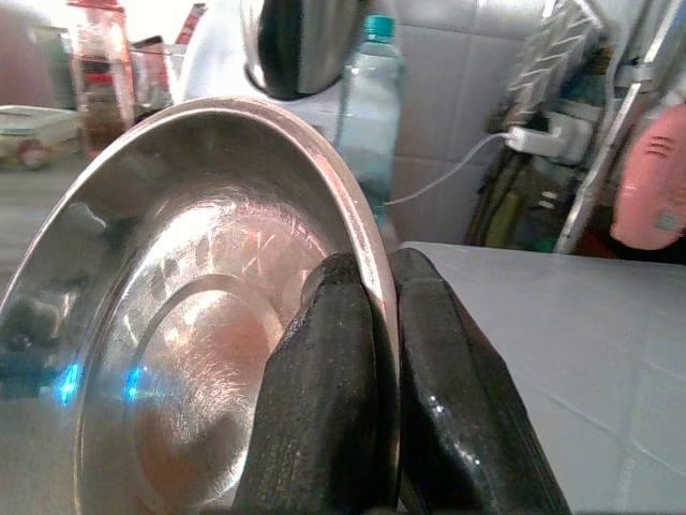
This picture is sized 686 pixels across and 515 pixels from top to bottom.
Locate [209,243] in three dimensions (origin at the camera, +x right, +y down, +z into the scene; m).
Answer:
(-0.049, -0.003, 0.162)

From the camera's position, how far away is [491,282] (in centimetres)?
45.4

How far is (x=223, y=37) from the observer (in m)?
0.641

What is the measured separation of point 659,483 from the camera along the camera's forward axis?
0.814 feet

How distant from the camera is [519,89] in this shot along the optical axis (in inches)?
25.87

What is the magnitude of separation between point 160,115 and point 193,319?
0.071 m

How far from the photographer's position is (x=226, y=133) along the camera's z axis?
0.427 feet

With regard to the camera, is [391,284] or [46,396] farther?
[46,396]

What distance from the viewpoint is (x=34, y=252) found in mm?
163

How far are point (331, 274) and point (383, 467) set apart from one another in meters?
0.033

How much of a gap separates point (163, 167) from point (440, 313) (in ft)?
0.400

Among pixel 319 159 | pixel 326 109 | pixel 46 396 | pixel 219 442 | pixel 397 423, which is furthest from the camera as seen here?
pixel 326 109

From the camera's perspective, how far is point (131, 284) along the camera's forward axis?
178 mm

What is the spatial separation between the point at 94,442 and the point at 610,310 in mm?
448

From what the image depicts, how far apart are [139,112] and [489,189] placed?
617 mm

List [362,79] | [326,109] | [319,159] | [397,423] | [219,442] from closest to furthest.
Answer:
[397,423], [319,159], [219,442], [362,79], [326,109]

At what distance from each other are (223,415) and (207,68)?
59.6 centimetres

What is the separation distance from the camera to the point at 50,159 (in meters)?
0.617

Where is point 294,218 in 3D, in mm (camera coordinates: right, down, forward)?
(-15, -10, 138)

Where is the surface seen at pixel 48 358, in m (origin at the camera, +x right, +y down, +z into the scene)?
(-0.112, 0.041, 0.166)

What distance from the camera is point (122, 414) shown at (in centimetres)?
16.4

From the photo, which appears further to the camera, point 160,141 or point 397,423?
point 160,141

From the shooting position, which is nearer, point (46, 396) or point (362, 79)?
point (46, 396)
